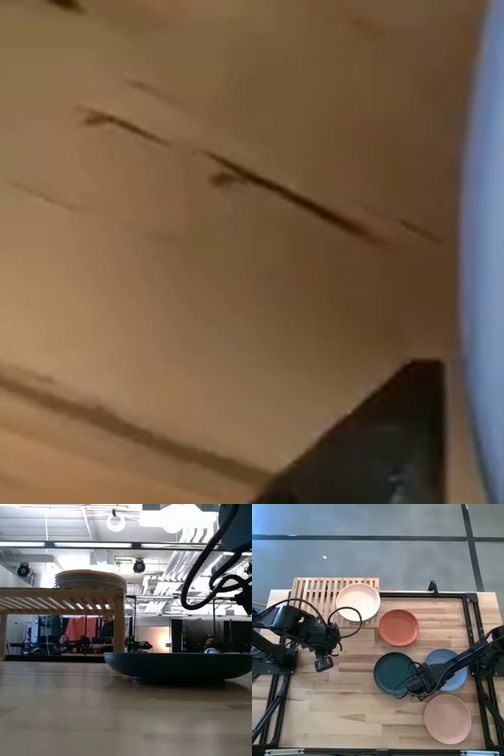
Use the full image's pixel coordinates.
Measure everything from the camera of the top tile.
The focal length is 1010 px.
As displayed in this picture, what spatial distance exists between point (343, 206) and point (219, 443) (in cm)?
3.3

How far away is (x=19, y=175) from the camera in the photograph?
11.1cm

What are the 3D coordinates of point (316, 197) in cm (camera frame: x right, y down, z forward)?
(0.7, -0.6, 11.1)

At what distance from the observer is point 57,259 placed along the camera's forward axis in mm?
115

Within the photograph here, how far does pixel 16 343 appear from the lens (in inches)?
4.69

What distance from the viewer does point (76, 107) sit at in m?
0.108

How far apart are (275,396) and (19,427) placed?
0.029 m

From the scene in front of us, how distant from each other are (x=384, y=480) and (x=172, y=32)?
52 mm

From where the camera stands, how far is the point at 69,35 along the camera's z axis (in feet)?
0.344

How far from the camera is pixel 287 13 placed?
10.3 centimetres

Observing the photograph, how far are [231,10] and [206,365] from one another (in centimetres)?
4.1

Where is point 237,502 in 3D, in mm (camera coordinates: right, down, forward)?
(-1, 31, 128)

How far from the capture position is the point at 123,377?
0.397 ft

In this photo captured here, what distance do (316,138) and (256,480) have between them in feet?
0.146

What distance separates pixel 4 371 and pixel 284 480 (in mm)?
53

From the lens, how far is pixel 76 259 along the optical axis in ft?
0.377

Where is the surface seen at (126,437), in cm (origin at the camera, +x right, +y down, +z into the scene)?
(-1.4, 2.2, 12.4)

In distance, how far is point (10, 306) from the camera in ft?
0.384
